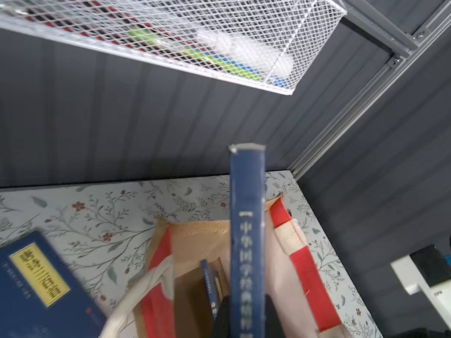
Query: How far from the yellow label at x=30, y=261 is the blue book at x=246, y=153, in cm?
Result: 46.0
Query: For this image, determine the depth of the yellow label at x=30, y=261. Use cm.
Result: 36.3
